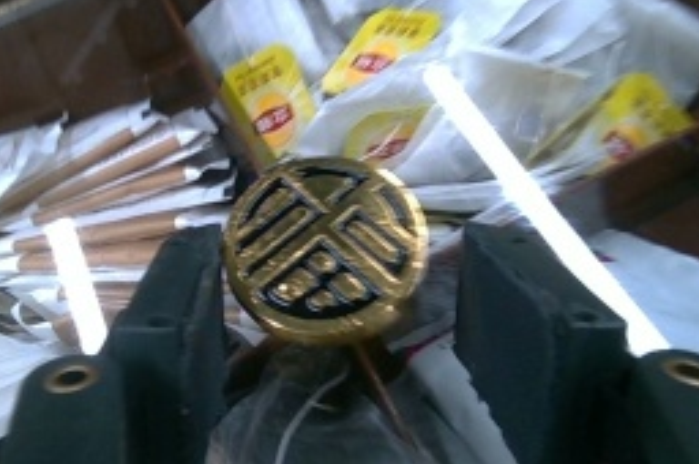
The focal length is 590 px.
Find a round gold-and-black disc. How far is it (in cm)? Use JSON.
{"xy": [326, 236], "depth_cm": 8.9}
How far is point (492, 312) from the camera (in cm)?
8.7
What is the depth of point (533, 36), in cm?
15.7
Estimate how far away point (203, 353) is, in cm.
7.9
